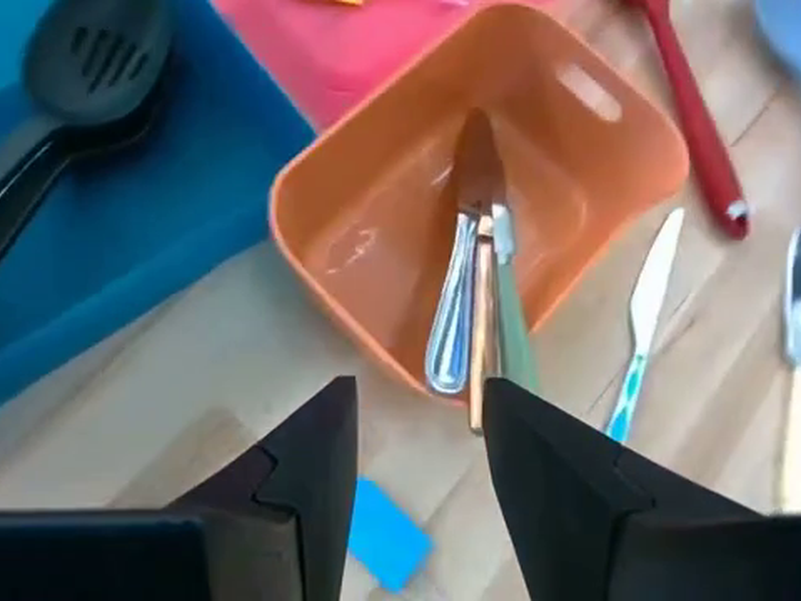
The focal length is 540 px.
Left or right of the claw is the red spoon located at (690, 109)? Right.
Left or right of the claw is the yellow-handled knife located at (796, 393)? Right.
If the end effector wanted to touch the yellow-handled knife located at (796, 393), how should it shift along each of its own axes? Right 26.5 cm, then down 11.7 cm, then forward 21.2 cm.
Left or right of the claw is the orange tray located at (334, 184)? Left.
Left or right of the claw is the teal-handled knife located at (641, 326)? Right.
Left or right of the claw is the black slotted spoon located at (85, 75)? Left.
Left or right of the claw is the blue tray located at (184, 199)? Left.
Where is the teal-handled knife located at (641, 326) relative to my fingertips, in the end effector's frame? Right 16.2 cm, then down 7.5 cm, then forward 22.5 cm.
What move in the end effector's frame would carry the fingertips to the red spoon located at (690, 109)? Right 21.4 cm, then up 5.6 cm, then forward 31.0 cm.
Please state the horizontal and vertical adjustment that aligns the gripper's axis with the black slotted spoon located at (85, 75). Left 16.9 cm, then up 7.3 cm.
